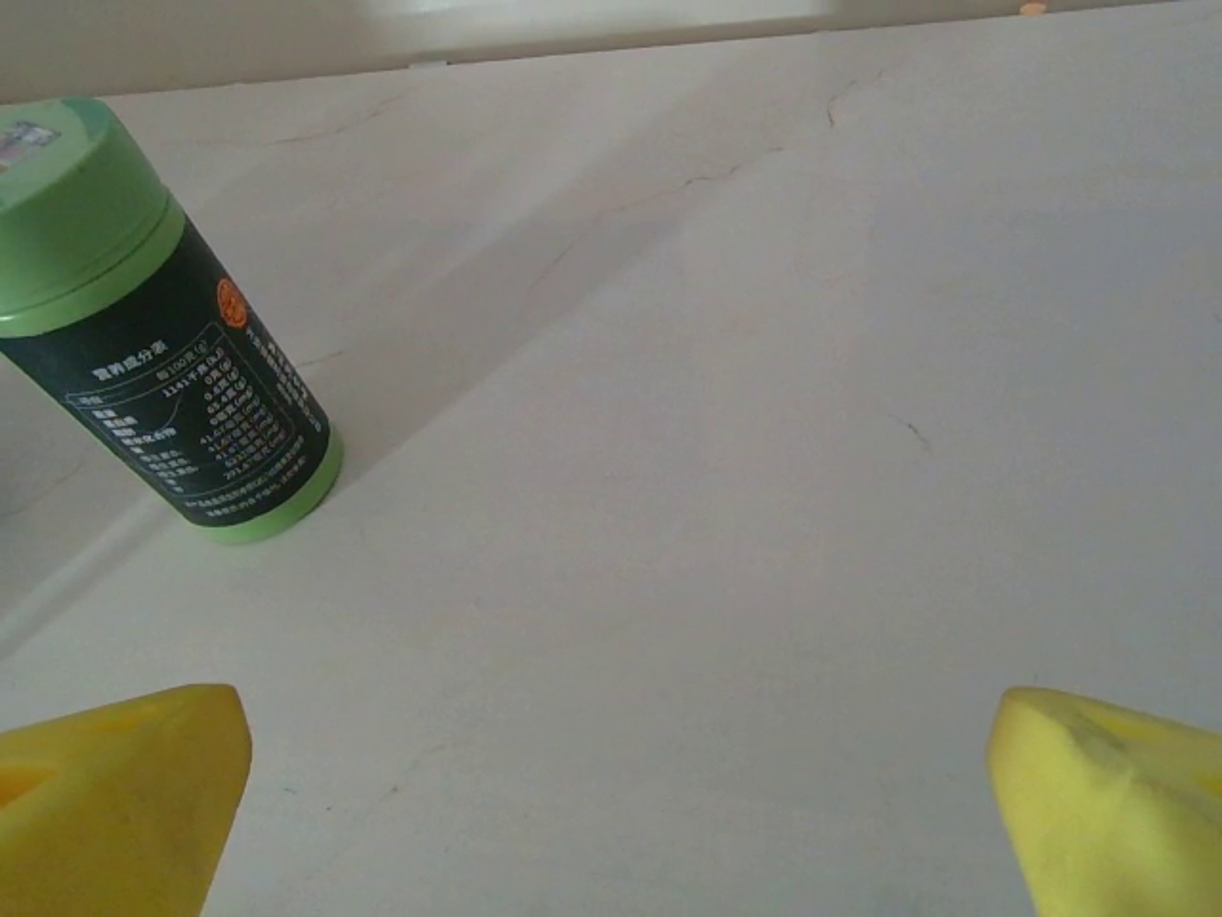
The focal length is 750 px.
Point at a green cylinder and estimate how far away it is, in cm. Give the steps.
Location: (125, 316)
Endpoints: (44, 388), (218, 264)
Size in pixels = √((218 − 44)² + (388 − 264)²) = 214 px
True size ≈ 4.5 cm
Distance from the camera = focal length × true size ÷ size in pixels = 750 × 4.5 ÷ 214 = 15.8 cm
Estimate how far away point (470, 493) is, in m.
0.212
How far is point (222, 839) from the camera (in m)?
0.090
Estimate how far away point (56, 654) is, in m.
0.201
